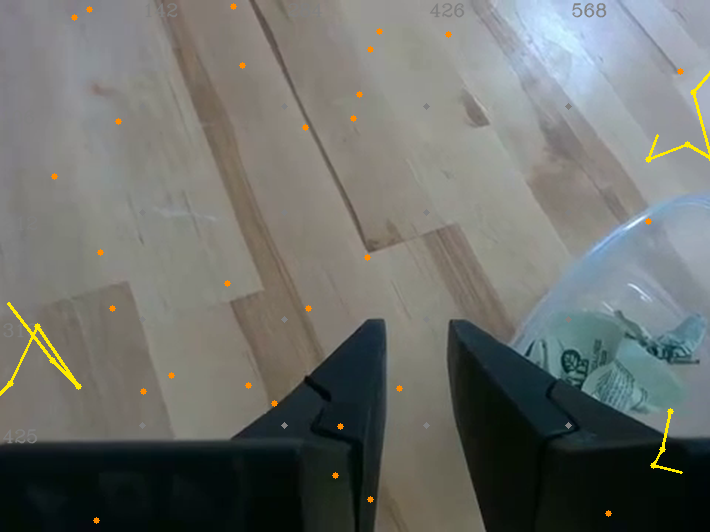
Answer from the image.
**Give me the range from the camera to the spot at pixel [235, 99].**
Estimated at 8.5in.

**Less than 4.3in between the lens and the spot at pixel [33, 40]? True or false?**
false

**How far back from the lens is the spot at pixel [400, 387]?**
Maybe 6.9in.

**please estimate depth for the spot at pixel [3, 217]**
Around 7.0in.

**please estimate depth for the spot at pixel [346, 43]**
I'd say 9.5in.

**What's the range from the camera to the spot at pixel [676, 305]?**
8.3in from the camera.

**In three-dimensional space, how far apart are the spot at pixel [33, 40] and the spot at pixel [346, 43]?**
approx 5.4in

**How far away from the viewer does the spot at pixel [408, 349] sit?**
Depth: 7.2in.

